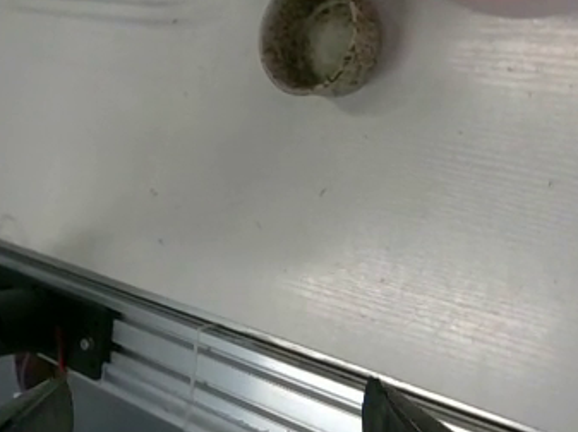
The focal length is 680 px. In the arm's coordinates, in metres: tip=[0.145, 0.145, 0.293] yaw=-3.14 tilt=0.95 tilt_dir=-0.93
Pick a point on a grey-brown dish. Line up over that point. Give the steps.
Grey-brown dish: pixel (321, 30)
Spot straight below the gripper: (575, 282)
Offset right in the image ~ -0.161 m
Offset up in the image ~ 0.154 m
Image right, in the arm's axes = (cos(yaw), sin(yaw)) = (cos(-3.14), sin(-3.14)) = (-1.000, -0.002)
Image up, in the arm's axes = (-sin(yaw), cos(yaw)) = (0.002, -1.000)
Move = offset right * image right + offset up * image up = -0.161 * (-1.000, -0.002) + 0.154 * (0.002, -1.000) = (0.161, -0.154) m
New position = tip + move = (0.145, 0.145) + (0.161, -0.154) = (0.306, -0.009) m
Length of the move = sqrt(0.161**2 + (-0.154)**2) = 0.223 m
Lined up already (within 0.02 m)? 0.223 >= 0.02, so no
